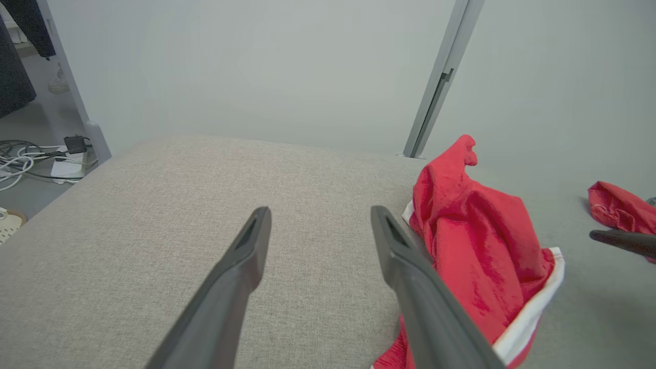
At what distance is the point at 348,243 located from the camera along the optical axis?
285 millimetres

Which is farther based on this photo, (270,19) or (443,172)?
(270,19)

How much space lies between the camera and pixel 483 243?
23.6cm

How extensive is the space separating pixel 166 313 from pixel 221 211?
0.411 feet

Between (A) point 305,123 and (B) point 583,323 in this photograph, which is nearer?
(B) point 583,323

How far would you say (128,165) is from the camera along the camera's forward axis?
37.6 cm

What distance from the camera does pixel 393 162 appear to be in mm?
477

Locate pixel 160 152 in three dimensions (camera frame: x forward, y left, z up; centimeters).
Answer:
(41.4, 27.8, 7.1)

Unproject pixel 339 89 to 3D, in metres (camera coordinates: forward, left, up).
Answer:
(0.691, -0.035, 0.291)

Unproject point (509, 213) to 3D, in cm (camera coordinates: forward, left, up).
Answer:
(22.9, -17.0, -1.7)

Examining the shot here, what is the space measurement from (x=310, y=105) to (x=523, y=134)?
0.669 meters

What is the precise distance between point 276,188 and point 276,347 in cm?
20.5

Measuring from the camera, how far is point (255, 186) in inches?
13.80

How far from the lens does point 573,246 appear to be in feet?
1.089

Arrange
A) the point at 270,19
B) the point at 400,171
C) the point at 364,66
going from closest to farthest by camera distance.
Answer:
the point at 400,171 < the point at 270,19 < the point at 364,66

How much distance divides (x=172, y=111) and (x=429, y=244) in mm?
781

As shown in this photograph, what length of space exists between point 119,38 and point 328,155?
2.068 ft

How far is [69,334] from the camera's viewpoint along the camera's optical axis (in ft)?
0.603

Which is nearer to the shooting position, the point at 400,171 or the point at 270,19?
the point at 400,171

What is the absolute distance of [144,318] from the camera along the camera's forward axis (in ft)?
0.658

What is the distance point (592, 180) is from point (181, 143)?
1.273 metres

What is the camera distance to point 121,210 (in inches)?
11.49

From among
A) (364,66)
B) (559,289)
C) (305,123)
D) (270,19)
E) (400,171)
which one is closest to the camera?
(559,289)
